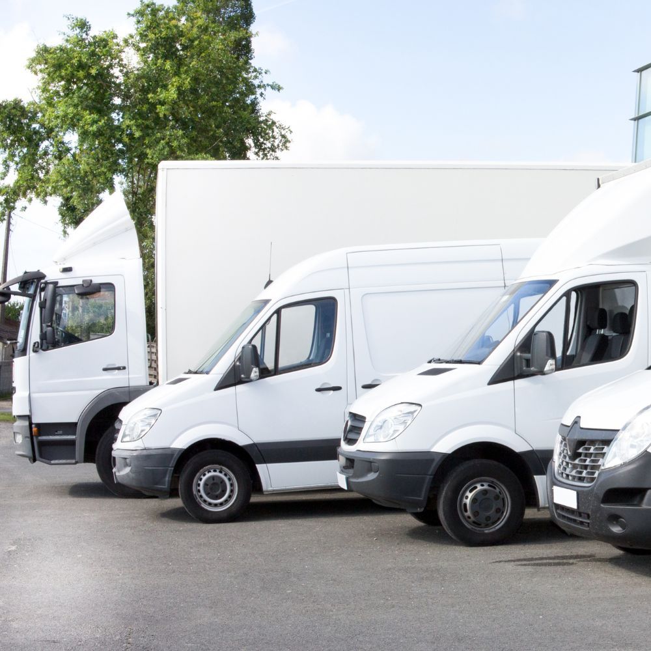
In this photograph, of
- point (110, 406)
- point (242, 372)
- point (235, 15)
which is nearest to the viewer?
point (242, 372)

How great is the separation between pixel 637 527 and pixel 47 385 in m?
7.73

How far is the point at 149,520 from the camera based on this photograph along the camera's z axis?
9609 millimetres

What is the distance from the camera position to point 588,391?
7797mm

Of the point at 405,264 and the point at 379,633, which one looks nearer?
the point at 379,633

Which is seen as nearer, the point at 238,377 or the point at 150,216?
the point at 238,377

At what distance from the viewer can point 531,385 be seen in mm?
7781

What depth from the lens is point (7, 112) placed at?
102 feet

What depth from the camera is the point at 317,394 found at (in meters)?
9.44

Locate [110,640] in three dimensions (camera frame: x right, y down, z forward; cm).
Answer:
(-109, 160, 518)

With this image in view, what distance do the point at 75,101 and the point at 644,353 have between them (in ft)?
79.5

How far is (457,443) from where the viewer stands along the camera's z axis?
7641 mm

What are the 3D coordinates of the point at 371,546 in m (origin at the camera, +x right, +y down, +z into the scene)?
(0.36, 1.72, 7.93)

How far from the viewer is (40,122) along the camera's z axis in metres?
31.0

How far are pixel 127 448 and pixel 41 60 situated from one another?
2302cm

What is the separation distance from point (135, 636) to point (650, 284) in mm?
4728

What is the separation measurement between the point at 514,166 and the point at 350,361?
3.99 metres

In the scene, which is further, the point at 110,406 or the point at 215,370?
the point at 110,406

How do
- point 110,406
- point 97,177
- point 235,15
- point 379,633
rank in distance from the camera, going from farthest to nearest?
point 235,15
point 97,177
point 110,406
point 379,633

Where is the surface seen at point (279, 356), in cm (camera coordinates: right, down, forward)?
(-42, 29, 945)

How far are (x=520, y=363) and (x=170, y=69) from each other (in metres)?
23.7

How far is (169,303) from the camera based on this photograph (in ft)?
36.8

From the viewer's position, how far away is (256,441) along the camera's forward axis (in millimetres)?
9336
